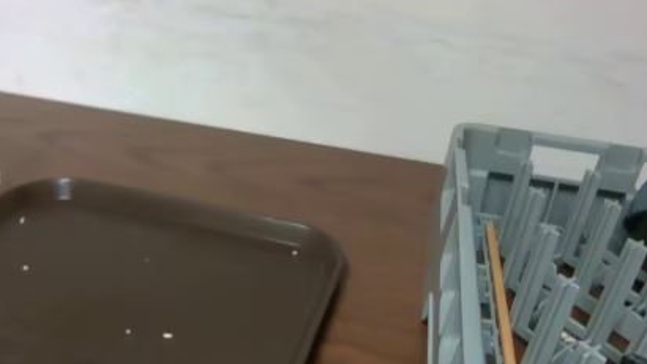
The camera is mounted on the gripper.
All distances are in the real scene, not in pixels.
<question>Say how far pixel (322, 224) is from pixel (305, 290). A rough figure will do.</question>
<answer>4 inches</answer>
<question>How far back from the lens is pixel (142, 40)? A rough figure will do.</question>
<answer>25 inches</answer>
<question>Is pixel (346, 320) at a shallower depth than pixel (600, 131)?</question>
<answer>Yes</answer>
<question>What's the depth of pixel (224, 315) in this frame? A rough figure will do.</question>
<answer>14 inches</answer>
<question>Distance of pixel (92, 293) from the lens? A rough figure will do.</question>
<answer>14 inches</answer>
